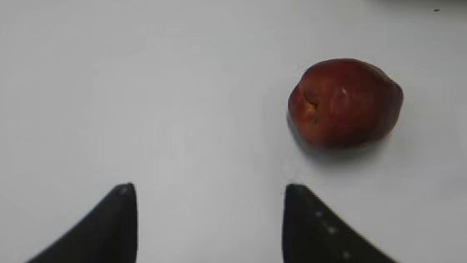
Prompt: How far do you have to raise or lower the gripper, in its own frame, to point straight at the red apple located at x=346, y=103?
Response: down by 29 mm

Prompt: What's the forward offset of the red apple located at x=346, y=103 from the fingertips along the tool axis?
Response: 176 mm

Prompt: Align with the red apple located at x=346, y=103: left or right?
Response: right

